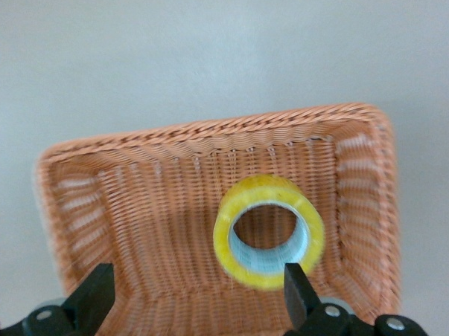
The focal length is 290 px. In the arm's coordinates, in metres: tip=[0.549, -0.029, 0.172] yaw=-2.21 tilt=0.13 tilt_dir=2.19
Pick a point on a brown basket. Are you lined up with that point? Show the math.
Brown basket: pixel (132, 198)
Where the gripper would land: (215, 182)
Gap right in the image ≈ -0.099 m
Gap up in the image ≈ -0.019 m
Image right, in the arm's axes = (cos(yaw), sin(yaw)) = (cos(-2.21), sin(-2.21)) = (-0.597, -0.803)
Image up, in the arm's axes = (-sin(yaw), cos(yaw)) = (0.803, -0.597)
Move = gap right * image right + gap up * image up = -0.099 * (-0.597, -0.803) + (-0.019) * (0.803, -0.597) = (0.044, 0.091) m
Goal = tip + move = (0.549, -0.029) + (0.044, 0.091) = (0.593, 0.062) m
Length of the move = sqrt(0.044^2 + 0.091^2) = 0.101 m
Lined up (within 0.02 m)? 0.101 >= 0.02, so no
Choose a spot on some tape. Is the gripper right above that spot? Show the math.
Tape: pixel (256, 267)
Where the gripper would land: (215, 182)
Gap right in the image ≈ 0.045 m
Gap up in the image ≈ -0.082 m
Image right, in the arm's axes = (cos(yaw), sin(yaw)) = (cos(-2.21), sin(-2.21)) = (-0.597, -0.803)
Image up, in the arm's axes = (-sin(yaw), cos(yaw)) = (0.803, -0.597)
Move = gap right * image right + gap up * image up = 0.045 * (-0.597, -0.803) + (-0.082) * (0.803, -0.597) = (-0.093, 0.013) m
Goal = tip + move = (0.549, -0.029) + (-0.093, 0.013) = (0.456, -0.016) m
Length of the move = sqrt((-0.093)^2 + 0.013^2) = 0.094 m
Lined up (within 0.02 m)? 0.094 >= 0.02, so no
